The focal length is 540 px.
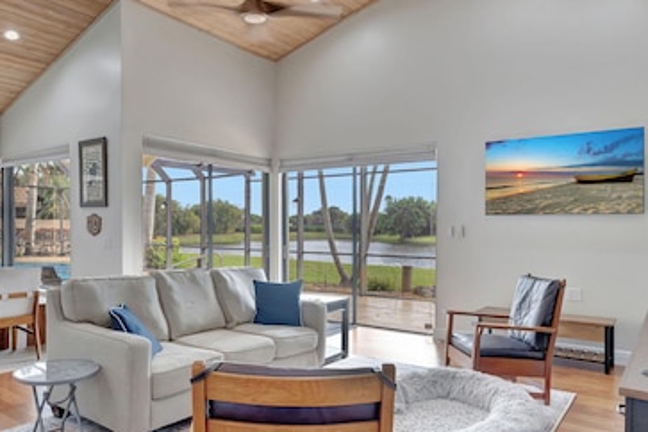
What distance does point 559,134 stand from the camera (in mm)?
5447

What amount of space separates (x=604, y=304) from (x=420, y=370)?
8.39ft

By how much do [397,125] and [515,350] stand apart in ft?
10.6

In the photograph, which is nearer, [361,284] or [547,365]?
[547,365]

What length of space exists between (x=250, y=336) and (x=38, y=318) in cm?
240

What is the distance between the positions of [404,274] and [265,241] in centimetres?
194

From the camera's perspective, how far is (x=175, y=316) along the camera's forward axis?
151 inches

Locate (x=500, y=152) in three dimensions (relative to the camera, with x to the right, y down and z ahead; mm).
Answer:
(1762, -627, 5688)

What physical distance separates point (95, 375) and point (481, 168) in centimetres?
431

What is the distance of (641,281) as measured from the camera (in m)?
5.10

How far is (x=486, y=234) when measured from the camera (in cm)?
578

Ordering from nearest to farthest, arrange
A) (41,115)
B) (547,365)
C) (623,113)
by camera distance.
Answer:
(547,365)
(623,113)
(41,115)

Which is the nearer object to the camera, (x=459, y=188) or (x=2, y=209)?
(x=459, y=188)

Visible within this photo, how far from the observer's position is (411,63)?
246 inches

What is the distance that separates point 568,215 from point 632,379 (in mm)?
3850

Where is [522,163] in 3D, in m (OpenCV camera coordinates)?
(1.94, -0.51, 5.58)

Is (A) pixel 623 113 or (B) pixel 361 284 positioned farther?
(B) pixel 361 284

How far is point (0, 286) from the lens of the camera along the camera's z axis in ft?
14.8

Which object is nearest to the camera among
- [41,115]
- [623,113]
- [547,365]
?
[547,365]

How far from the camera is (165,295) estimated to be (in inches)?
152

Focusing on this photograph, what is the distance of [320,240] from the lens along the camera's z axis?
7.21 meters

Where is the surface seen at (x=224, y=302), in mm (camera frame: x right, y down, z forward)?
(-815, 703, 4288)

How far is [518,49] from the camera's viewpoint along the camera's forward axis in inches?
223
